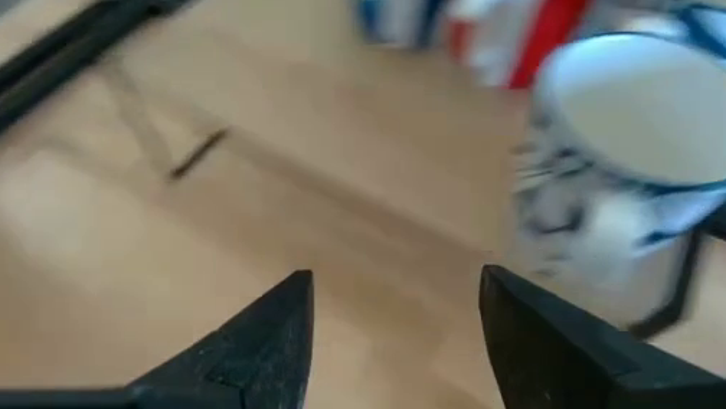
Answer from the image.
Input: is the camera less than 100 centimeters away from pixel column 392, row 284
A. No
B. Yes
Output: B
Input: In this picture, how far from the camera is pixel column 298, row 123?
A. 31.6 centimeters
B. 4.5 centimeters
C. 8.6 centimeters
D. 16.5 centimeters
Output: A
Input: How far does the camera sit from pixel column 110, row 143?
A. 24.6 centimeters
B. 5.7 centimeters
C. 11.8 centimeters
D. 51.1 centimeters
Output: D
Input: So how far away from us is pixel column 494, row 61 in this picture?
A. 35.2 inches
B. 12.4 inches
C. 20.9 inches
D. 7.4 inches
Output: B
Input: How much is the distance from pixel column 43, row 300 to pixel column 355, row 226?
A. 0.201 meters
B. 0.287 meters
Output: B
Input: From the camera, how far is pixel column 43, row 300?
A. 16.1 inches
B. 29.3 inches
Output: A
